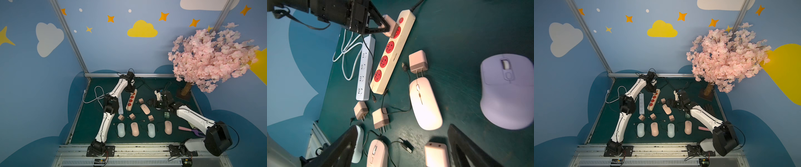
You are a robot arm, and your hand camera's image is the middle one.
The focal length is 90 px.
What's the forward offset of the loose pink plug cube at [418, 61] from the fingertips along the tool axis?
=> 16.3 centimeters
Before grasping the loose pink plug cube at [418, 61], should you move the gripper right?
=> yep
